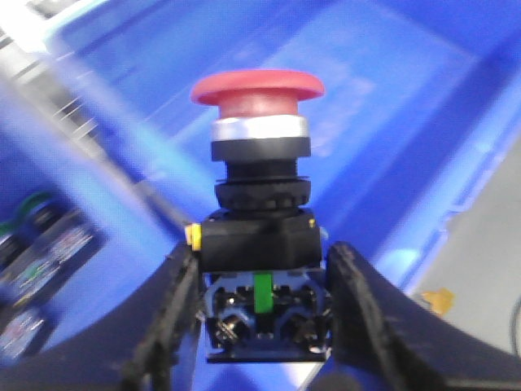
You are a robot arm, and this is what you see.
> Edge to edge, how wide is the red cap?
12 millimetres.
> What's the span of the red cap along its longest direction?
37 millimetres.
